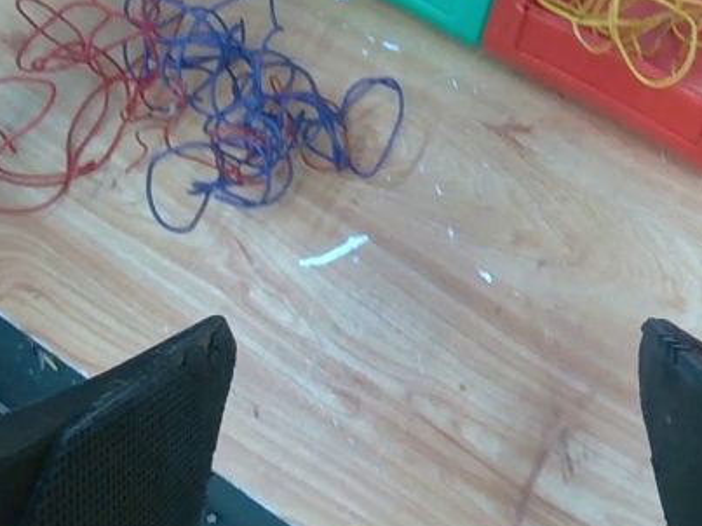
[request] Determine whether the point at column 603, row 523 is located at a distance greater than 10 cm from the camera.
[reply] Yes
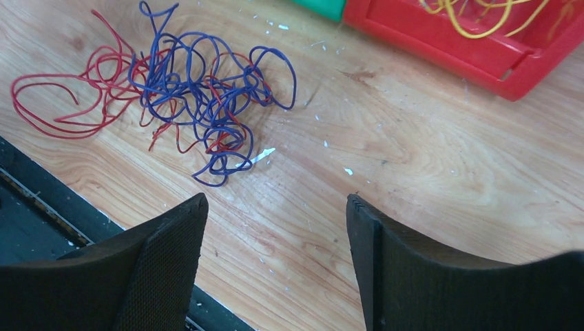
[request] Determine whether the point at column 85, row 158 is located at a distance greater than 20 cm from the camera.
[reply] Yes
